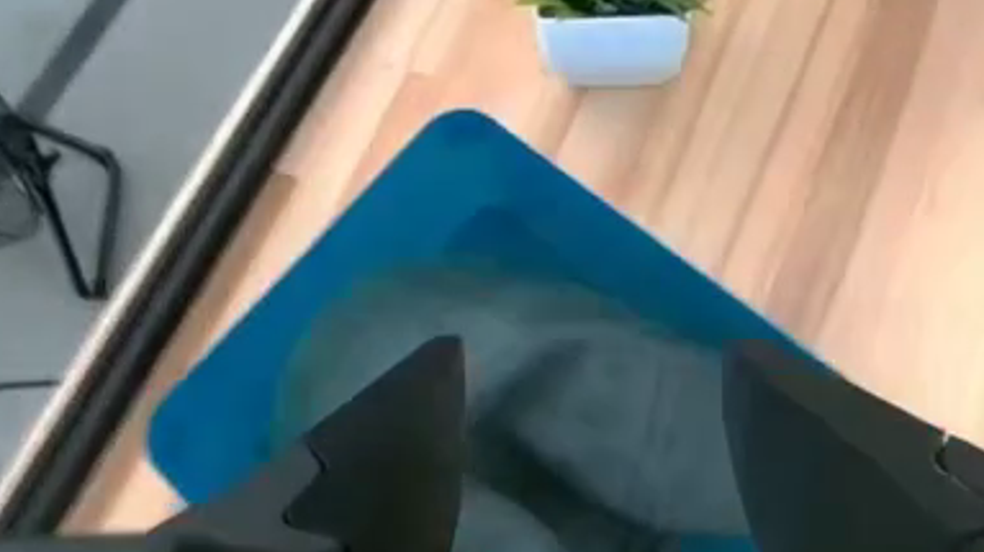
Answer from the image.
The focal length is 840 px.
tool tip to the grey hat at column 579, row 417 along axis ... 16.7 cm
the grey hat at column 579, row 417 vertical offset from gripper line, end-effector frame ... 11.1 cm down
